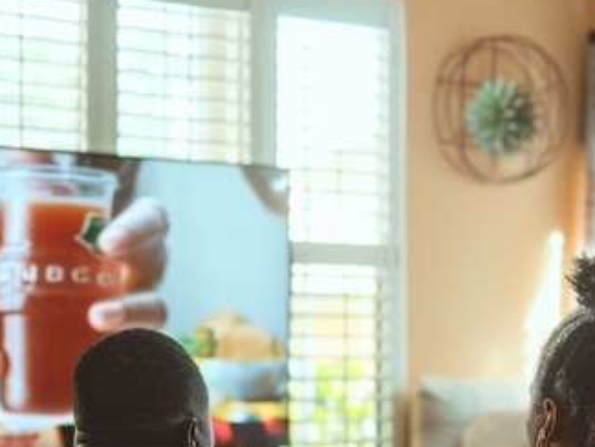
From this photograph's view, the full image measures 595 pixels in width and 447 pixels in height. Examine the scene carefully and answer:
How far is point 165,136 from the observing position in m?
5.42

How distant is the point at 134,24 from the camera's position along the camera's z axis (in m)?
5.37

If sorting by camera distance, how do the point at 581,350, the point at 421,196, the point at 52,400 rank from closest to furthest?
1. the point at 581,350
2. the point at 52,400
3. the point at 421,196

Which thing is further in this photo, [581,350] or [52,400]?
[52,400]

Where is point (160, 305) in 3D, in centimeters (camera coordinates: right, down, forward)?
(-43, 26, 514)

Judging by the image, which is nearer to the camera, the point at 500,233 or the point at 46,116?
the point at 46,116

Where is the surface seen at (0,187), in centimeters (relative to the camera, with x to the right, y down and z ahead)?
(-87, -10, 490)

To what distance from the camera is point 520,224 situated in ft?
20.9

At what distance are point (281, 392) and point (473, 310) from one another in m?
1.17

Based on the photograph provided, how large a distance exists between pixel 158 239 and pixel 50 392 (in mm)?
601

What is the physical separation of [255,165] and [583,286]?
3377 millimetres

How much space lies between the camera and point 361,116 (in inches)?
230

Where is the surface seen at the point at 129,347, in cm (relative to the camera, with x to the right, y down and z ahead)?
(-23, 17, 221)

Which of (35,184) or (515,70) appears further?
(515,70)

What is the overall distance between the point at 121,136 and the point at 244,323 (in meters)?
0.73

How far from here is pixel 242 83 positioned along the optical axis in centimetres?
557

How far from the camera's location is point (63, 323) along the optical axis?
4964 millimetres

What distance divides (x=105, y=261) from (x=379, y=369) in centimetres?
125

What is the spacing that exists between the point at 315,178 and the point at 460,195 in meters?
0.73

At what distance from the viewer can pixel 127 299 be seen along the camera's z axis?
16.7 feet

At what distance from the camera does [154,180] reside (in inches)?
204

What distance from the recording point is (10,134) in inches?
203

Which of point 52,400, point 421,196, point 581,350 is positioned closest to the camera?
point 581,350
